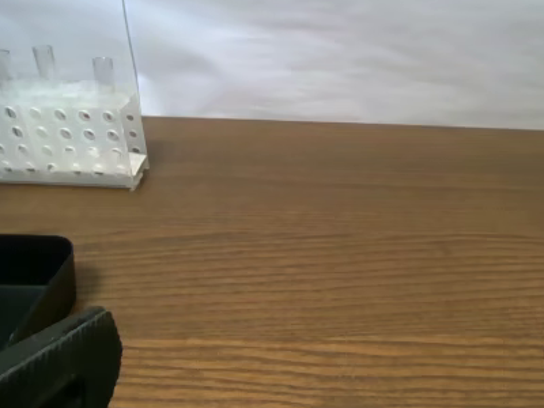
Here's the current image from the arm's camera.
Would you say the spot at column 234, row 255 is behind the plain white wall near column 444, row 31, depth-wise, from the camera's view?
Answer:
no
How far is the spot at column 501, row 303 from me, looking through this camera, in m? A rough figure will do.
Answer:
0.33 meters
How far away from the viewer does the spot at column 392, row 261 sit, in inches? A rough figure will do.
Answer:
15 inches
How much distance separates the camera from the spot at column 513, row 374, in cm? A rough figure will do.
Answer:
28 centimeters
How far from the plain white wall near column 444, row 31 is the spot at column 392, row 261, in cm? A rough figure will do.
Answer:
34 centimeters
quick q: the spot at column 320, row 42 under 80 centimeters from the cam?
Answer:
yes
